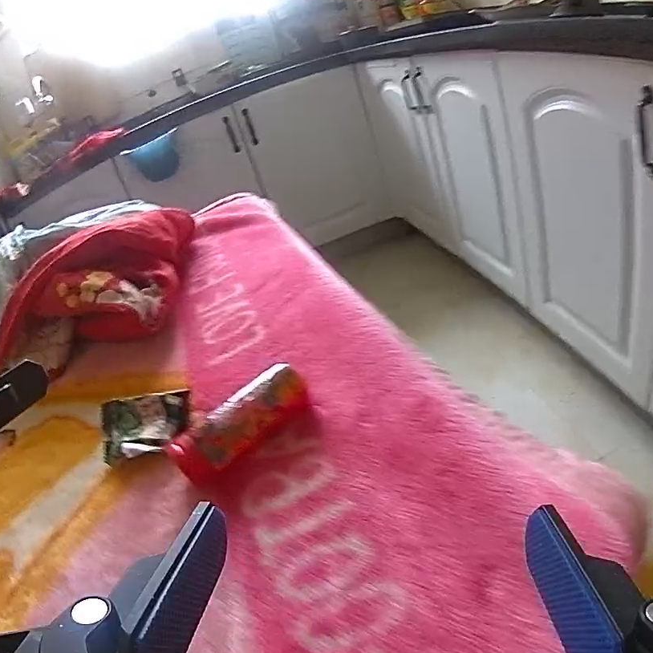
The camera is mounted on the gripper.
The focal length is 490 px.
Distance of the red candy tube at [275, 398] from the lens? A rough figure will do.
Maybe 11 inches.
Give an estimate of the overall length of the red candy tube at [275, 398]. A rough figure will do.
I make the red candy tube at [275, 398] about 4 inches.
